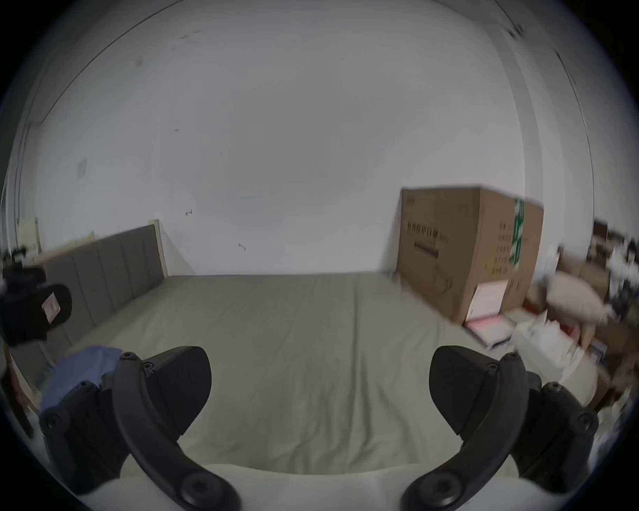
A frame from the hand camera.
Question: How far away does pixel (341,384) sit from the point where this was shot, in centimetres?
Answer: The camera is 40 centimetres from pixel (341,384).

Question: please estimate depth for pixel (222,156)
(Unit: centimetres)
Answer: Somewhere near 92 centimetres.

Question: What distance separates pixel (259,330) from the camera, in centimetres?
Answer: Depth: 60 centimetres.

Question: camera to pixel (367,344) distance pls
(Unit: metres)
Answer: 0.53 metres from the camera.

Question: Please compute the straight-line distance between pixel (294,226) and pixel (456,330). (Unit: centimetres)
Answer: 91 centimetres or so.

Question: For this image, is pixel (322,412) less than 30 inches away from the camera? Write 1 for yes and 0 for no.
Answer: 1

